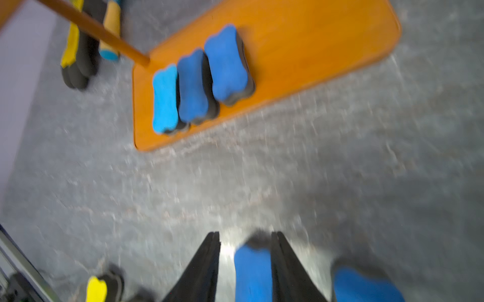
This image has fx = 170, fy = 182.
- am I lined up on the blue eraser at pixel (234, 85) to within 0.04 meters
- no
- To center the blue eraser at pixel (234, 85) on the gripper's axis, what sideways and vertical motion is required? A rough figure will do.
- 0.01 meters left, then 0.07 meters up
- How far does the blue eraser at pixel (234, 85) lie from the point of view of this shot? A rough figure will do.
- 0.15 meters
